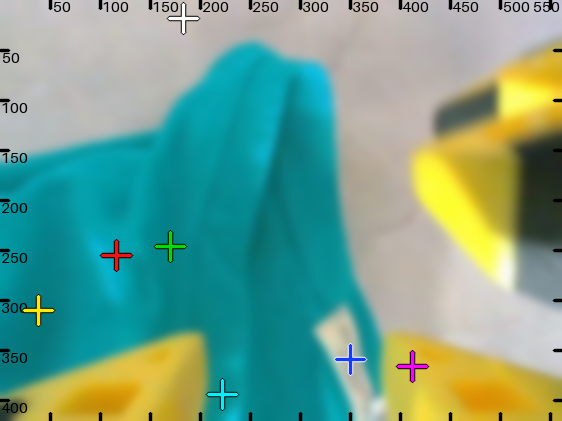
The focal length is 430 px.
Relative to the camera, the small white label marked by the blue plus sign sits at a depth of 15.4 centimetres.
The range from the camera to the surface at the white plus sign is 17.1 centimetres.
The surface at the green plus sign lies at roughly 12.3 centimetres from the camera.
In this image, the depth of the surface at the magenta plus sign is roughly 7.4 centimetres.
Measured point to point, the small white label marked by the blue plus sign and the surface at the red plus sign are 8.9 centimetres apart.
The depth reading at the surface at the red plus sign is 11.8 centimetres.
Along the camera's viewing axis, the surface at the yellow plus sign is 12.4 centimetres out.
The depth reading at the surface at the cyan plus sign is 12.2 centimetres.
